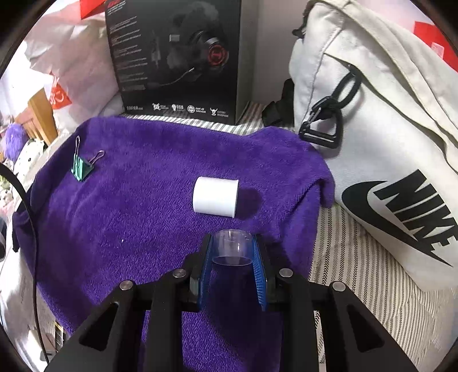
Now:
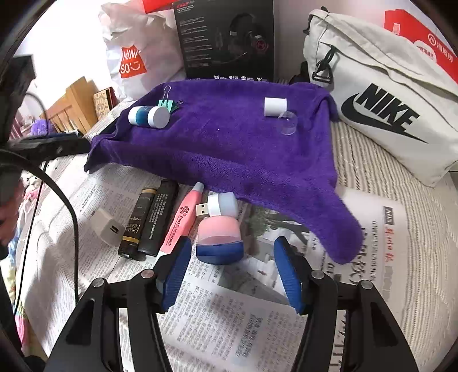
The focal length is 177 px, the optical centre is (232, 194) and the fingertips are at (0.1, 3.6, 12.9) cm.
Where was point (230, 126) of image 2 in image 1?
[139, 234]
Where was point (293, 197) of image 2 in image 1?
out of view
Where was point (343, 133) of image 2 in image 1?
[335, 229]
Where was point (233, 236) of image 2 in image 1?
out of view
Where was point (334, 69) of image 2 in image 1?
[349, 121]
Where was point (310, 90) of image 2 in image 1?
[293, 152]
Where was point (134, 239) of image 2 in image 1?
out of view
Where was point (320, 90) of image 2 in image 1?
[312, 158]
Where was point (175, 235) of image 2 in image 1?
out of view
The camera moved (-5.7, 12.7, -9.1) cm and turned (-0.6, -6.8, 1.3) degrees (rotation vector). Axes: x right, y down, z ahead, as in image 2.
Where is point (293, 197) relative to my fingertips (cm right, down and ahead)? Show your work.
Same point in image 1: out of view, so can't triangulate
Estimated depth ≈ 13.0 cm
Right of the camera ≈ 4.7 cm
Down from the camera ≈ 0.2 cm
Offset = (right, down, depth) - fingertips = (4.7, 0.2, 13.0) - (0.1, 3.6, 12.9) = (4.6, -3.4, 0.1) cm
Would closing now pinch that exact spot? no
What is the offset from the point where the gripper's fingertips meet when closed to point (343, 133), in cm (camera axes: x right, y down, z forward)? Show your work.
Same point in image 1: (335, 229)
Lens distortion: too large to triangulate
Estimated depth ≈ 21.7 cm
Right of the camera ≈ 16.7 cm
Down from the camera ≈ -9.3 cm
Offset = (right, down, depth) - fingertips = (16.7, -9.3, 21.7) - (0.1, 3.6, 12.9) = (16.6, -12.9, 8.8) cm
Would closing now pinch that exact spot? no
